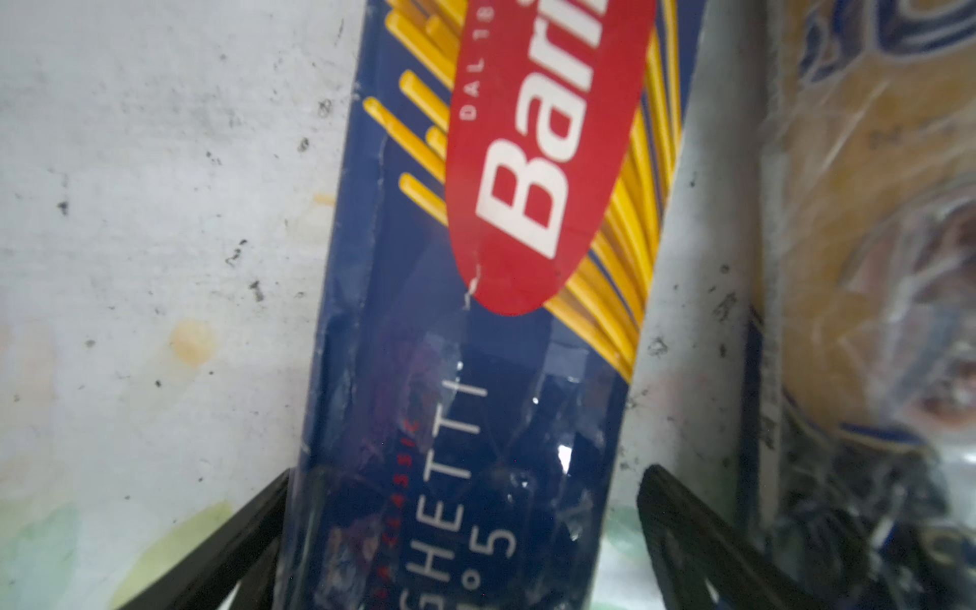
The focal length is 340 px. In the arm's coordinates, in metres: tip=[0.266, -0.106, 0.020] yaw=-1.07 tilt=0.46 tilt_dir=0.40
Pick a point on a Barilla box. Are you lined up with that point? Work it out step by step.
Barilla box: pixel (513, 138)
Where the gripper would land: (472, 492)
Error right in the picture ≈ 0.006 m
Error up in the picture ≈ 0.077 m
Picture right, in the arm's axes = (cos(yaw), sin(yaw)) = (cos(-1.07), sin(-1.07)) = (0.480, -0.877)
Picture up, in the arm's axes = (-sin(yaw), cos(yaw)) = (0.877, 0.480)
Move = error right * picture right + error up * picture up = 0.006 * (0.480, -0.877) + 0.077 * (0.877, 0.480) = (0.070, 0.032) m
New position = tip + move = (0.266, -0.106) + (0.070, 0.032) = (0.336, -0.074) m
Length of the move = sqrt(0.070^2 + 0.032^2) = 0.077 m
Lined up (within 0.02 m)? 0.077 >= 0.02, so no
